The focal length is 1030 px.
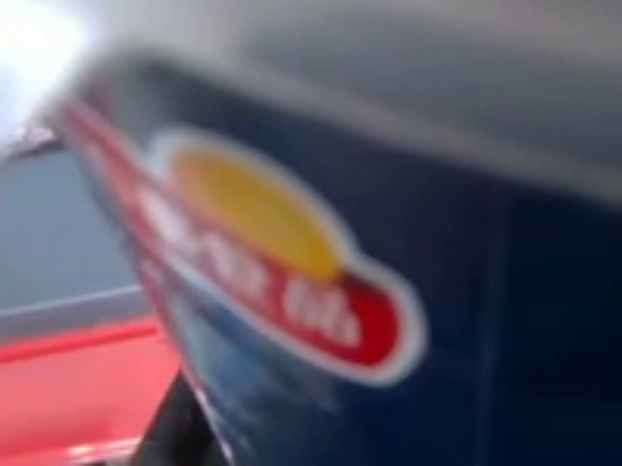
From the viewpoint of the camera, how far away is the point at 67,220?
31.2 cm

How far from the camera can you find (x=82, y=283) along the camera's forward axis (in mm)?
294

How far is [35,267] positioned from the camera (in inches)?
11.83

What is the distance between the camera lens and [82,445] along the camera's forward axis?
29.6 centimetres
